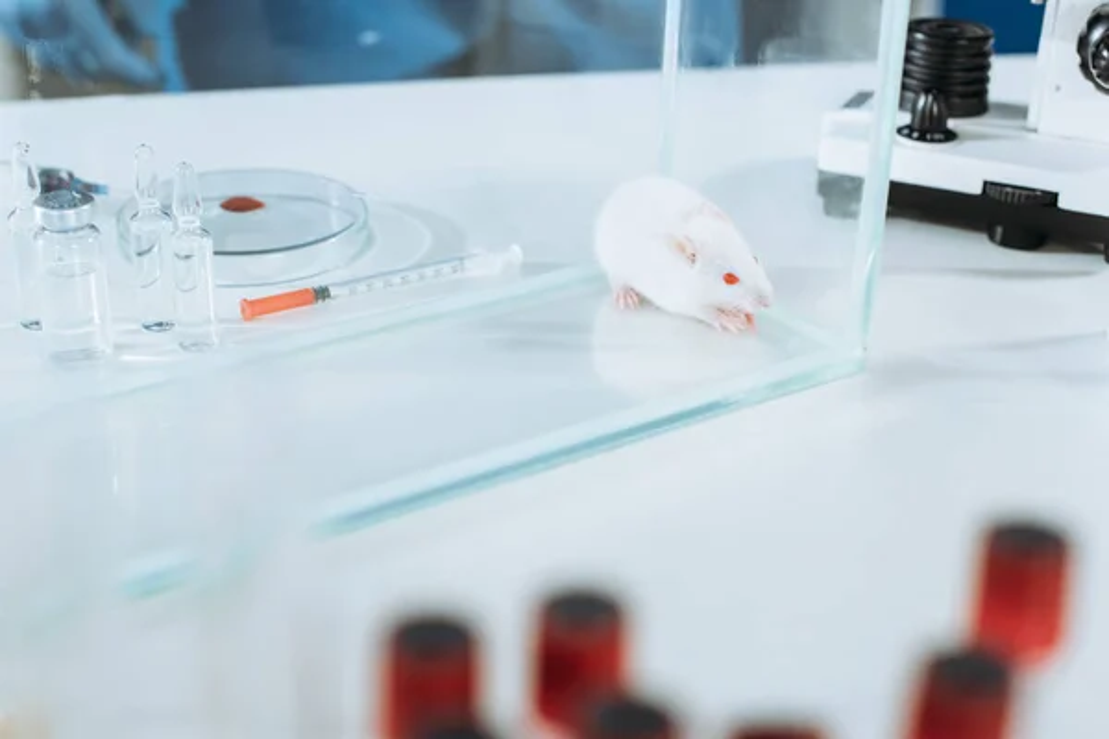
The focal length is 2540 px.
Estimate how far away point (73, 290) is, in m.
0.929
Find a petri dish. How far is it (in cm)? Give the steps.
Position in the image: (274, 224)
Opposite edges: (117, 215), (372, 231)
Apparent size = √((372 − 117)² + (231 − 215)²) = 256 px
Physical size ≈ 10.4 cm
Depth = focal length × physical size ÷ apparent size = 2540 × 10.4 ÷ 256 = 103.2 cm
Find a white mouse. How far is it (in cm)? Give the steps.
Position in the image: (679, 255)
Opposite edges: (603, 205), (767, 307)
Apparent size = √((767 − 603)² + (307 − 205)²) = 193 px
Physical size ≈ 7.3 cm
Depth = focal length × physical size ÷ apparent size = 2540 × 7.3 ÷ 193 = 96.1 cm
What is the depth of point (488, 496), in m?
0.846
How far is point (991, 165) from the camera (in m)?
1.035
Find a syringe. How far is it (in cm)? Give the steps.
Position in the image: (383, 281)
Opposite edges: (239, 311), (520, 255)
Apparent size = √((520 − 239)² + (311 − 255)²) = 287 px
Physical size ≈ 11.3 cm
Depth = focal length × physical size ÷ apparent size = 2540 × 11.3 ÷ 287 = 100.0 cm
